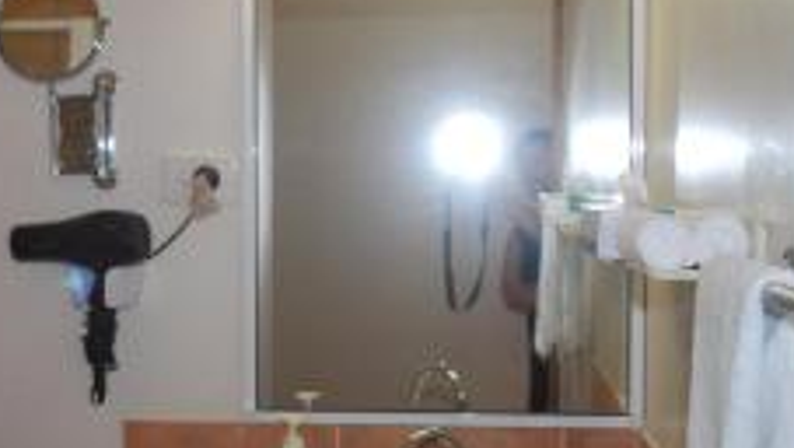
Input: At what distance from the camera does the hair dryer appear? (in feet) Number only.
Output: 5.8
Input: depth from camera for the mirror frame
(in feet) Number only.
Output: 5.9
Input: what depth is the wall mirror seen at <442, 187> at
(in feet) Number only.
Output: 5.8
